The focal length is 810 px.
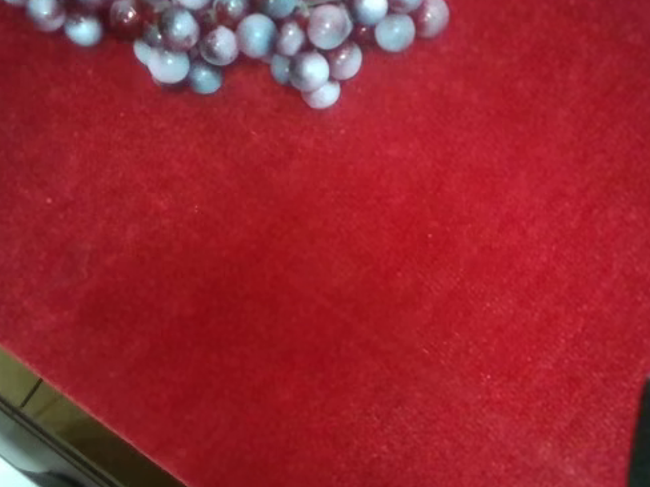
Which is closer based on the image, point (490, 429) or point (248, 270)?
point (490, 429)

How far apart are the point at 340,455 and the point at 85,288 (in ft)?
0.46

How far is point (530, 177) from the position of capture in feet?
1.25

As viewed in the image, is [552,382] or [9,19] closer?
[552,382]

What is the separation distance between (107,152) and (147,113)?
28mm

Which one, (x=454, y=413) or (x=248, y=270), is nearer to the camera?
(x=454, y=413)

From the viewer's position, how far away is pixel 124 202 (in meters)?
0.39

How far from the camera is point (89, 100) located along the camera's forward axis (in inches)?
16.34

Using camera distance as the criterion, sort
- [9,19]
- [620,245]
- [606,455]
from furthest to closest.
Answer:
[9,19]
[620,245]
[606,455]

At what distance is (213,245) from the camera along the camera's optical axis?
1.255ft

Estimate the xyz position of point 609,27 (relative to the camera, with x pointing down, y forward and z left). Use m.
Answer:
(-0.106, 0.406, -0.139)

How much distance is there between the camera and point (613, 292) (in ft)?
1.18

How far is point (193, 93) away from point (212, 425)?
0.541 ft

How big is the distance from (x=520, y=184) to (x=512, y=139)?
0.077ft

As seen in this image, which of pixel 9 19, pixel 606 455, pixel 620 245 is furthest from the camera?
pixel 9 19

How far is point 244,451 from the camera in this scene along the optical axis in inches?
13.67

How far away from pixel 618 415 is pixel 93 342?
0.23 meters

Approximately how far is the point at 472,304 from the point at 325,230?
7.5cm

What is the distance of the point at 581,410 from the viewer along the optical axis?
13.46 inches

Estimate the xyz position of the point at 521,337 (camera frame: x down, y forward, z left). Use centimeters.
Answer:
(4.1, 35.5, -8.6)

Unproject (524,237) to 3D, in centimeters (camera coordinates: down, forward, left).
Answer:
(-0.3, 37.1, -9.1)

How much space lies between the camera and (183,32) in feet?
1.20

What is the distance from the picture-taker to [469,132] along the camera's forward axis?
0.39 metres
